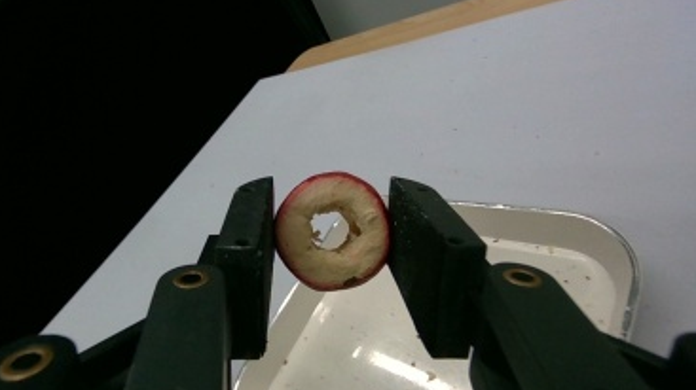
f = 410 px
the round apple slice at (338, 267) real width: 0.9 inches
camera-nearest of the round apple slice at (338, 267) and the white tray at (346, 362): The round apple slice
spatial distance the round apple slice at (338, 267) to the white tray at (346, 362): 5.6 inches
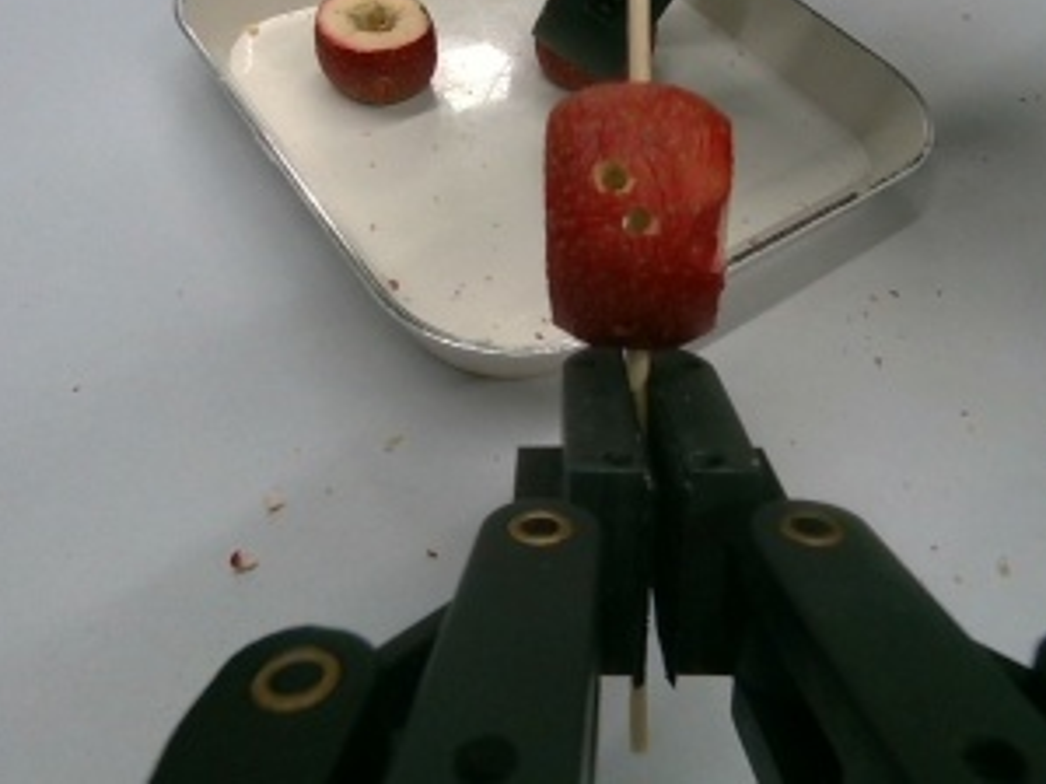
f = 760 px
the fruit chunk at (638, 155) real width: 0.7 inches
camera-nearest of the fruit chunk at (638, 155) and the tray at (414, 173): The fruit chunk
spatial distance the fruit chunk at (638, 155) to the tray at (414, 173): 4.4 inches
